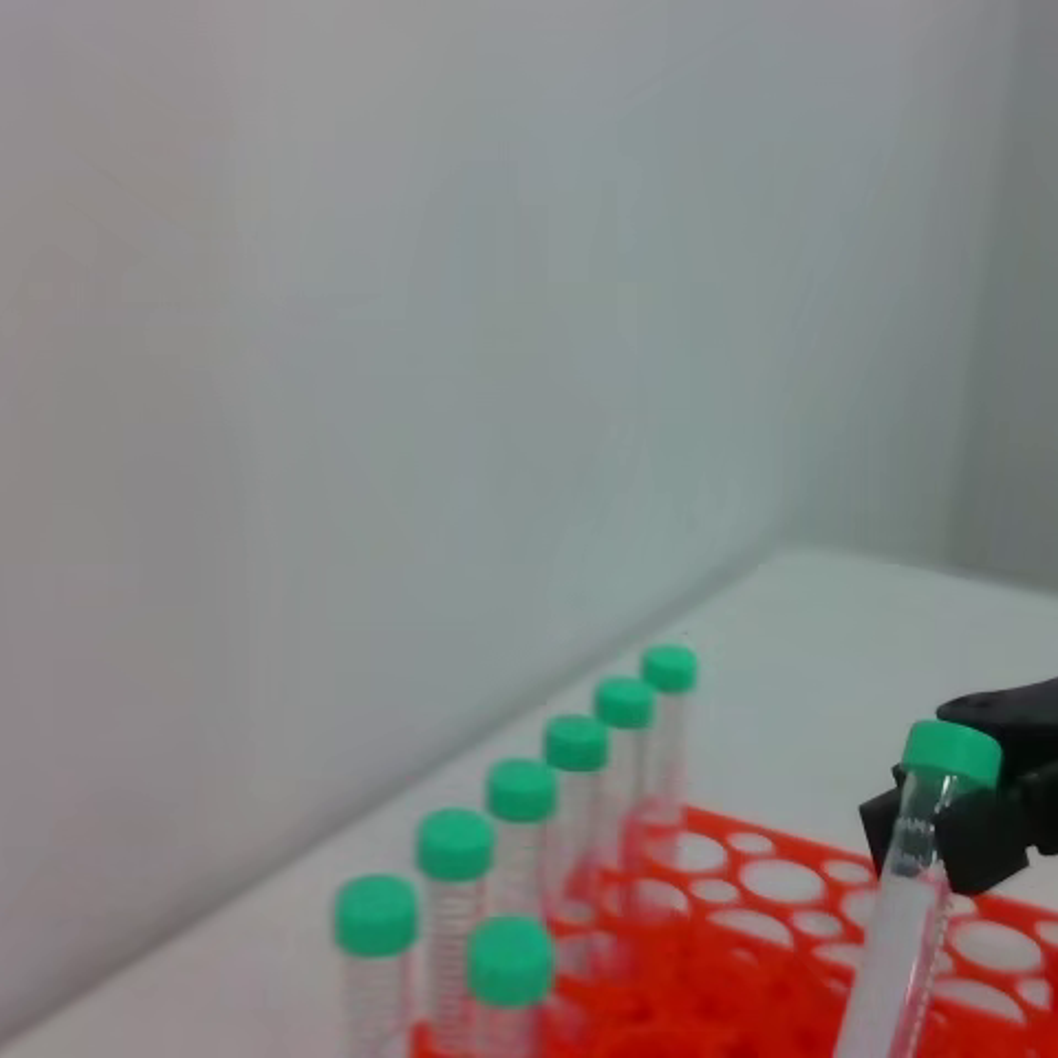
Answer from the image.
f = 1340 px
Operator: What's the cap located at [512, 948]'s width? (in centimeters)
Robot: 1.9 centimeters
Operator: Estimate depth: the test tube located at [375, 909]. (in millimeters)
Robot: 332 millimeters
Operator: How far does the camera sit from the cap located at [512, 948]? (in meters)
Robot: 0.316 meters
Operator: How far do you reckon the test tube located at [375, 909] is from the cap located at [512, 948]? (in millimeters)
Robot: 38 millimeters
